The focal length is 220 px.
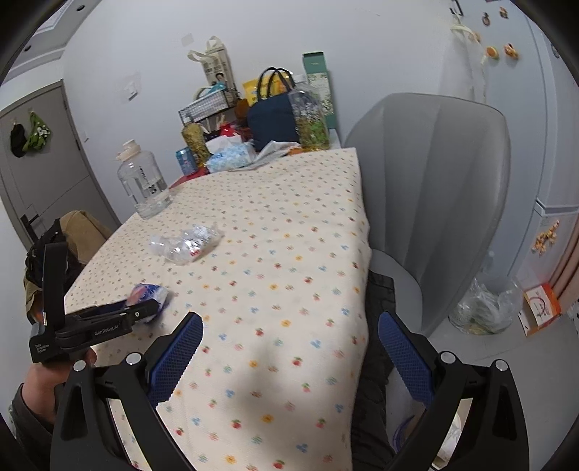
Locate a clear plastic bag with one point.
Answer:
(485, 308)

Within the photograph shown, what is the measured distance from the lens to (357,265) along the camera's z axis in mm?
239

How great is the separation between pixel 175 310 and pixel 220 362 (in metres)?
0.103

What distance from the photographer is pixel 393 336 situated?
0.091 metres

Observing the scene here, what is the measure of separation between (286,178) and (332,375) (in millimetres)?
400

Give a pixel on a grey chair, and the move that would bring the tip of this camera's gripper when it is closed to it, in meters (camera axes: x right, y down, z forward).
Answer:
(434,181), offset (0.319, -0.184, 0.270)

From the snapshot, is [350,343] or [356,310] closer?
[350,343]

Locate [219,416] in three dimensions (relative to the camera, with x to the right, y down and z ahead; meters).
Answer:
(-0.056, 0.134, 0.134)

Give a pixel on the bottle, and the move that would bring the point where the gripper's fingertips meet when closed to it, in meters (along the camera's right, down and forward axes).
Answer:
(187,243), offset (-0.145, -0.044, 0.165)

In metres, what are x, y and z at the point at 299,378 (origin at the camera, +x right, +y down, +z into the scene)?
(0.008, 0.100, 0.151)

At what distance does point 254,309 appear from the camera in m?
0.215

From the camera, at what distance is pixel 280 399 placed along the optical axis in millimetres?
140

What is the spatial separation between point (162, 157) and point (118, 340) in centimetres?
125.2

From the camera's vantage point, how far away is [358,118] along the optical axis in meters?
0.843

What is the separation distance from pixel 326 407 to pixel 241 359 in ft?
0.275

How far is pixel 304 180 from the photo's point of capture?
0.428m

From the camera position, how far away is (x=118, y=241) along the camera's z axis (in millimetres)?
488

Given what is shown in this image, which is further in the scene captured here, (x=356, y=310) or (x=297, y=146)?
(x=297, y=146)

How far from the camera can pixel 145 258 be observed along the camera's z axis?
0.358 metres

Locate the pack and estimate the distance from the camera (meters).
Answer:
(149, 294), 0.236 meters
